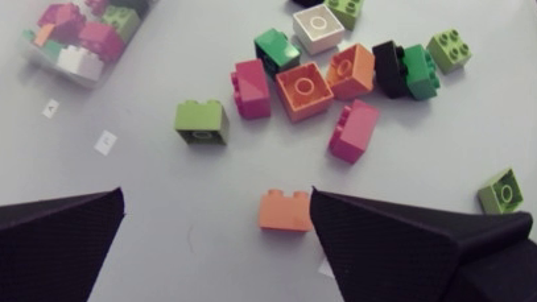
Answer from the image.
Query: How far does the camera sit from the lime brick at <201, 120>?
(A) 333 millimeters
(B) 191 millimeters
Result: (B)
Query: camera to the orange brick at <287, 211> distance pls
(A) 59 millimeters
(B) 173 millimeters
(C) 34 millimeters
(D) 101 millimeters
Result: (B)
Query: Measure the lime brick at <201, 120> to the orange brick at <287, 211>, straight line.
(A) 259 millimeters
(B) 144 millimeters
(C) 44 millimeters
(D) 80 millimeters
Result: (D)
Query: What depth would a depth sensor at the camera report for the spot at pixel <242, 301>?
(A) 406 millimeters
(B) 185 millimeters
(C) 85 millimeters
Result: (B)
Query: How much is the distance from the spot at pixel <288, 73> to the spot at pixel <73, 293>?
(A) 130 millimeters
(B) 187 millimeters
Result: (B)
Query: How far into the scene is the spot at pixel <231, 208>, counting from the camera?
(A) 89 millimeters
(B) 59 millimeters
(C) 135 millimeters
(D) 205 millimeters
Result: (D)
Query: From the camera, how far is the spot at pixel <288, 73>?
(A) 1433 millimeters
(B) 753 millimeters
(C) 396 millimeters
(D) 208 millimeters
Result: (D)
